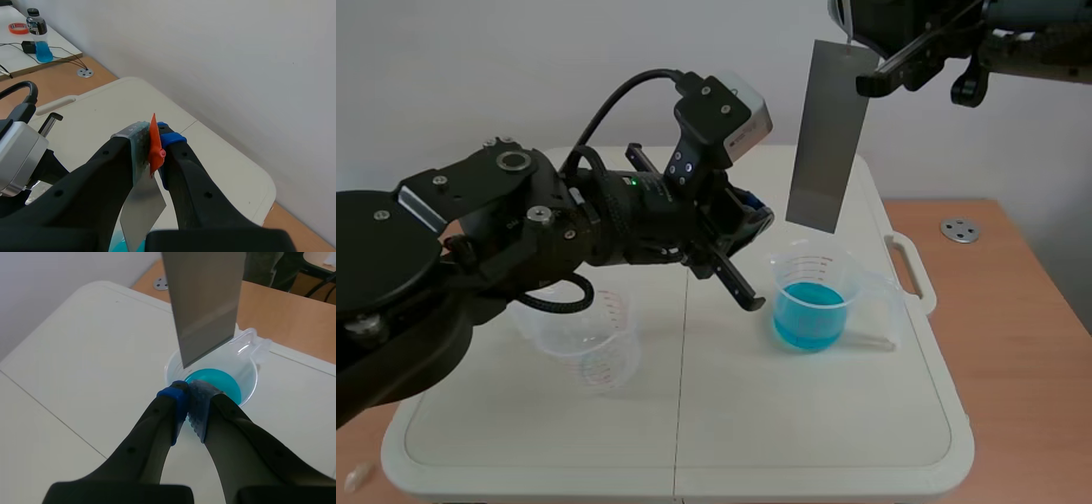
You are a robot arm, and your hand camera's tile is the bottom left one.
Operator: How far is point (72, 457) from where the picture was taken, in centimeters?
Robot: Roughly 28.2 centimeters from the viewpoint.
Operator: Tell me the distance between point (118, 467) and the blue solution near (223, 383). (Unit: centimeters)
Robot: Just about 22.6 centimeters.
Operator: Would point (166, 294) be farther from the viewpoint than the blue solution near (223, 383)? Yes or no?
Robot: Yes
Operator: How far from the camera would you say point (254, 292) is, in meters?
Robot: Close to 0.657 meters.
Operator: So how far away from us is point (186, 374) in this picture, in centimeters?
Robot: Maybe 27.4 centimeters.
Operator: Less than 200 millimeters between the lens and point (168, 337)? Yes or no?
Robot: No
